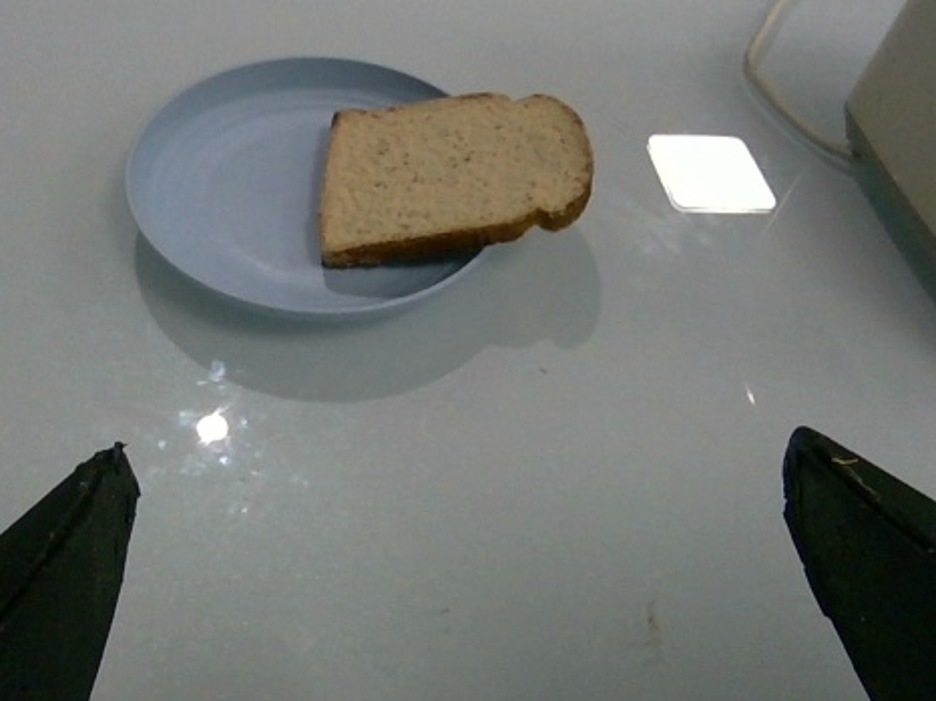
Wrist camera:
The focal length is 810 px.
the plate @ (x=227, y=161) offset from gripper (L/R) (inches; positive means left): 3.3
lateral correction for the bread: right
jaw tips to the plate forward along the gripper's pointing direction (inches): 13.5
the bread depth from viewpoint (inches): 15.9
